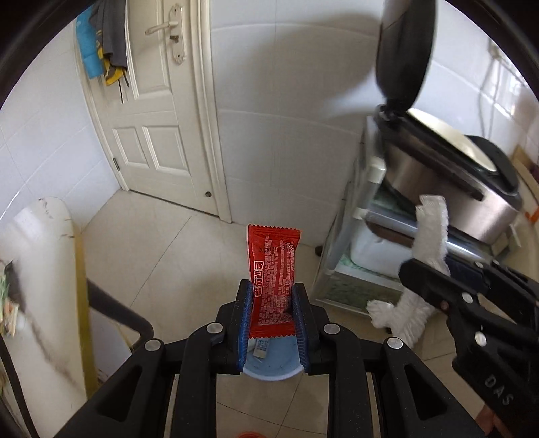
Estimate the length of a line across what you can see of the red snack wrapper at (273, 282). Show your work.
Physical size ~ 2.3 cm
Edges: (251, 281), (293, 283)
Size in the image = sqrt((293 - 251)**2 + (283 - 281)**2) = 42 px
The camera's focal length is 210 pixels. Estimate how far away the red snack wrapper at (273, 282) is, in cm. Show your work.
Depth = focal length * physical size / size in the image = 210 * 2.3 / 42 = 11.5 cm
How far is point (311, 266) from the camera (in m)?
0.931
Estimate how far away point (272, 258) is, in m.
0.115
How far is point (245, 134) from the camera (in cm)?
73.5
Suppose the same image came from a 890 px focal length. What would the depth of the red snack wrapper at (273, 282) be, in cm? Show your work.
Depth = focal length * physical size / size in the image = 890 * 2.3 / 42 = 48.7 cm
